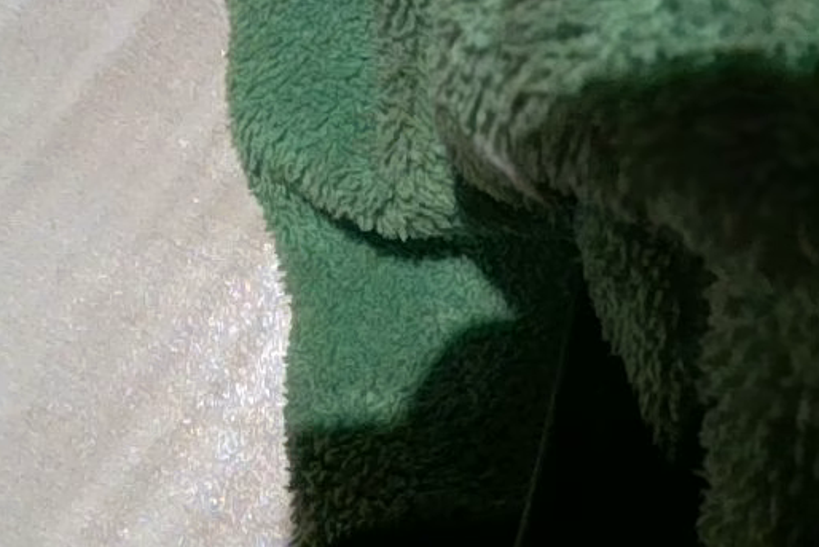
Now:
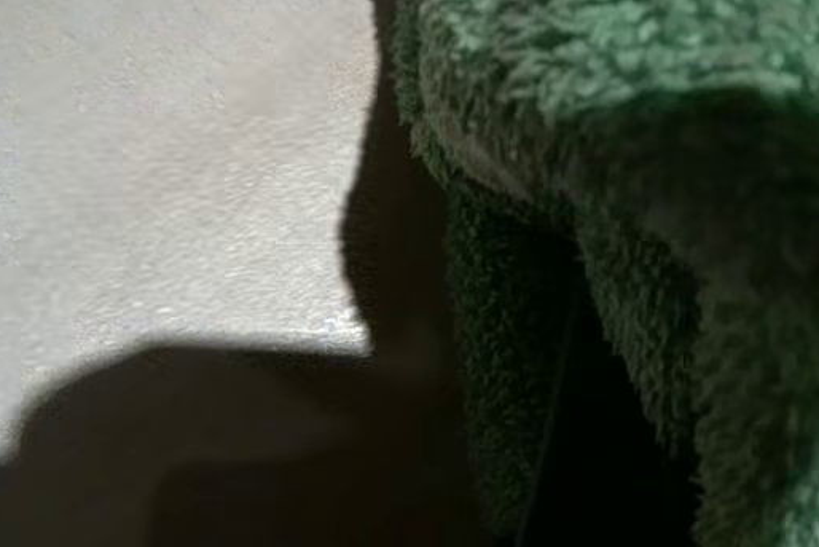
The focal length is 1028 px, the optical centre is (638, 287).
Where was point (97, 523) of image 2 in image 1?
out of view
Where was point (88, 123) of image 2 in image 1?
out of view
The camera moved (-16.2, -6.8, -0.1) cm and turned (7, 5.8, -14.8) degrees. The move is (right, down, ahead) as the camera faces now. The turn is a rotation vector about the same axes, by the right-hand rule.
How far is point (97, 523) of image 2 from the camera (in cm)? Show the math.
Match in image 1: out of view, so can't triangulate
Depth by eye ~ 11.1 cm
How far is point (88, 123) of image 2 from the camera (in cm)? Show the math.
Match in image 1: out of view, so can't triangulate
Depth by eye ~ 11.7 cm
